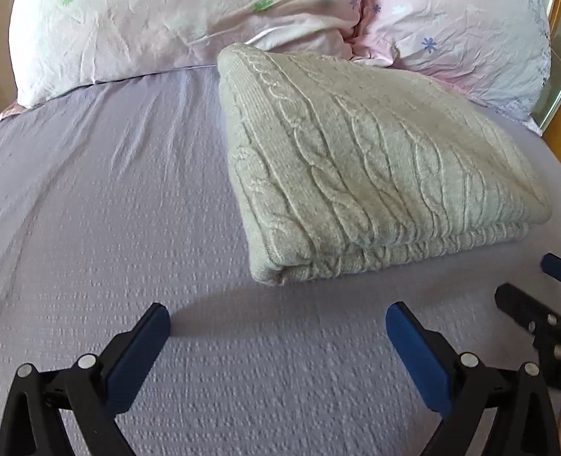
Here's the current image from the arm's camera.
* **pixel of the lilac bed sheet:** (109, 220)
